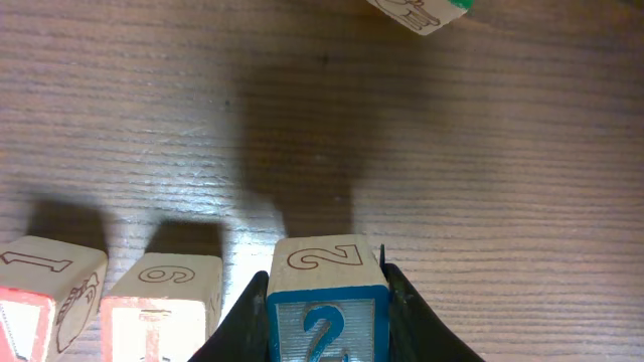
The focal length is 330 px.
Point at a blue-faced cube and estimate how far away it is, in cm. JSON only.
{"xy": [327, 301], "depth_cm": 7.6}
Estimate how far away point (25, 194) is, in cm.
11.4
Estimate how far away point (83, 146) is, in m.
0.113
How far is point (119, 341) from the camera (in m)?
0.097
